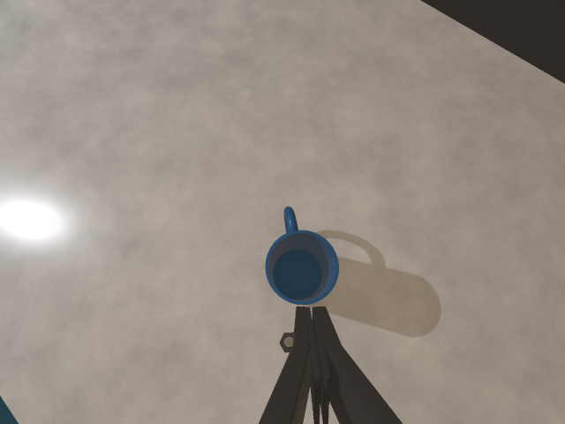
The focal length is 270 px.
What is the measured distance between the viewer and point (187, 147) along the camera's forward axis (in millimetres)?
388

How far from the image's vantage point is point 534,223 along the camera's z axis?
0.35 m

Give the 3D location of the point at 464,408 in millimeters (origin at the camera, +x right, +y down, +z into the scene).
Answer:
(197, 212, 291)

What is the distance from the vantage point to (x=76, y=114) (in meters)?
0.41

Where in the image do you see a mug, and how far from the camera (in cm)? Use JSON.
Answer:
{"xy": [301, 264], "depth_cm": 33.4}

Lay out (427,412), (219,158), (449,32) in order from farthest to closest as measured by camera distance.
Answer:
1. (449,32)
2. (219,158)
3. (427,412)

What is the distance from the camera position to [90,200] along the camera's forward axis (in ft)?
1.20

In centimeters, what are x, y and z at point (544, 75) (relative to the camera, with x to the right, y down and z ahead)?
(41.0, -21.4, 42.2)

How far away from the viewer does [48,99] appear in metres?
0.41

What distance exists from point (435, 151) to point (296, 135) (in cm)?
20.0

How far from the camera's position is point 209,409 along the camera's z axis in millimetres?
293

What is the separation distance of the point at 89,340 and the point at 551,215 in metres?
0.60

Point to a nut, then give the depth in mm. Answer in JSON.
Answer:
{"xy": [282, 339], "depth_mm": 303}

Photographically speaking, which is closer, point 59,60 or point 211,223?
point 211,223

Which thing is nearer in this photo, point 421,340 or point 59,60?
point 421,340

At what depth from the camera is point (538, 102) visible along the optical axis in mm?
408

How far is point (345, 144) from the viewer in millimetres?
388

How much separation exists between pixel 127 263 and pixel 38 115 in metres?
0.28

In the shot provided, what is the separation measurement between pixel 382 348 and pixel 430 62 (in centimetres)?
43.2
